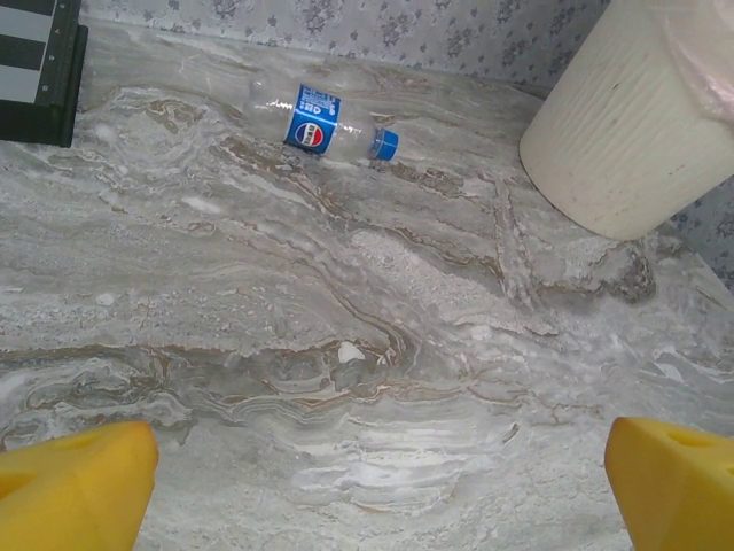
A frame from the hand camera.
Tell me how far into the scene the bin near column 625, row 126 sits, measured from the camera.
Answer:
The bin near column 625, row 126 lies at roughly 47.0 centimetres from the camera.
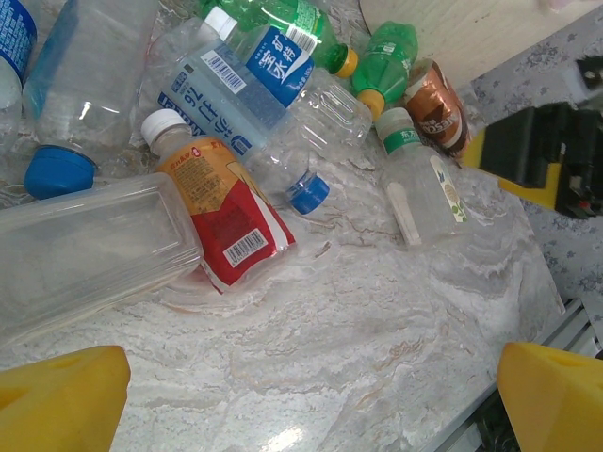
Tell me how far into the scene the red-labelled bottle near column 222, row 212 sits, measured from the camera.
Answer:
The red-labelled bottle near column 222, row 212 lies at roughly 21.9 centimetres from the camera.
